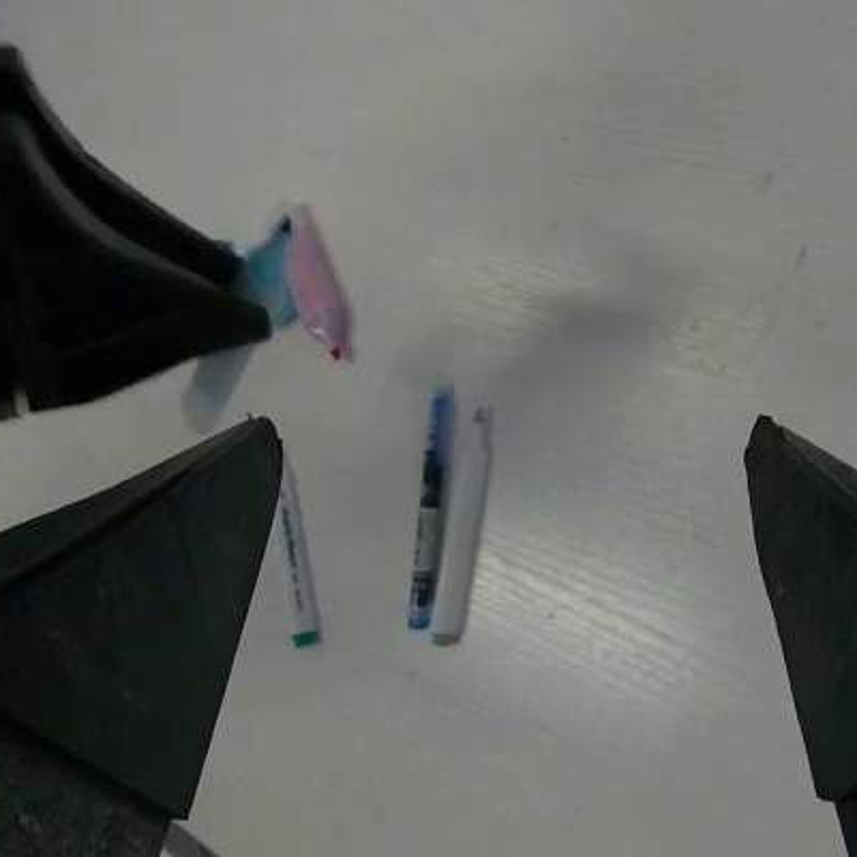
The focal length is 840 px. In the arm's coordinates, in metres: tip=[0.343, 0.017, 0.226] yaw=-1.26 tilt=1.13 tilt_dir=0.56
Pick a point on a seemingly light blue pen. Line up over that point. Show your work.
Seemingly light blue pen: at (444, 401)
Where the gripper would land: (787, 474)
Error right in the image ≈ -0.163 m
Error up in the image ≈ 0.038 m
Image right, in the arm's axes = (cos(yaw), sin(yaw)) = (cos(-1.26), sin(-1.26)) = (0.306, -0.952)
Image up, in the arm's axes = (-sin(yaw), cos(yaw)) = (0.952, 0.306)
Move = error right × image right + error up × image up = -0.163 × (0.306, -0.952) + 0.038 × (0.952, 0.306) = (-0.014, 0.167) m
New position = tip + move = (0.343, 0.017) + (-0.014, 0.167) = (0.329, 0.184) m
Length of the move = √((-0.014)² + 0.167²) = 0.168 m
Lined up to begin with (within 0.02 m)? 0.168 ≥ 0.02, so no
